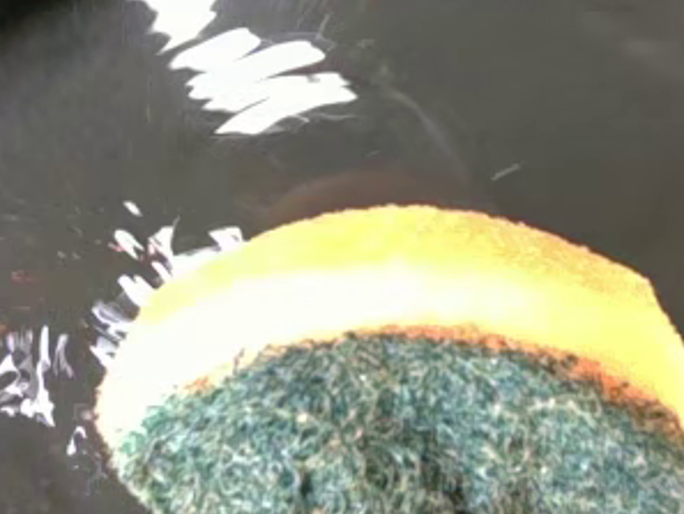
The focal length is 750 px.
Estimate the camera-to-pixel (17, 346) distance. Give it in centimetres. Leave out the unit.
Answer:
16
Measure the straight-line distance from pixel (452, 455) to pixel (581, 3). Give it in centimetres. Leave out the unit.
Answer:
12
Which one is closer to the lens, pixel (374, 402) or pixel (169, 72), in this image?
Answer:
pixel (374, 402)
